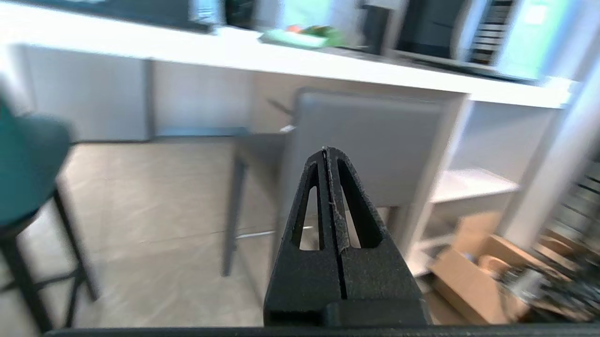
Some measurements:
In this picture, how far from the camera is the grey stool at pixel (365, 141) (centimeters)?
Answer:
64.2cm or so.
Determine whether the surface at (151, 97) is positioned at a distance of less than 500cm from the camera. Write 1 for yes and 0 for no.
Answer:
1
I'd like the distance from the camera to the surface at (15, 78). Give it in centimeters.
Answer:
Estimated at 172.8cm.
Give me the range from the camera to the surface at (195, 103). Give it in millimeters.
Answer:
It's 2349mm away.
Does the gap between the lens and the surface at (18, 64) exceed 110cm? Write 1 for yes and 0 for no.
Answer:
1
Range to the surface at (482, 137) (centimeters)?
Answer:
Estimated at 143.0cm.
